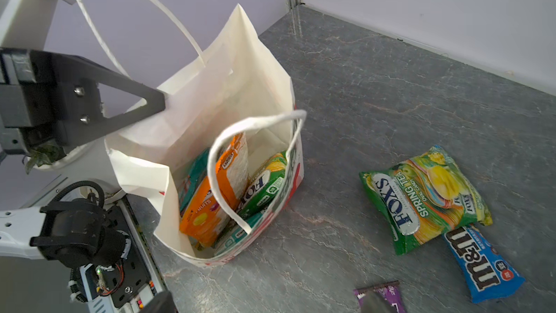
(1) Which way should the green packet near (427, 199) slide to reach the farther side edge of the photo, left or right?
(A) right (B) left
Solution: B
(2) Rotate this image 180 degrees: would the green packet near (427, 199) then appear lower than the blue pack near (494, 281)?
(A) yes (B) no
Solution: A
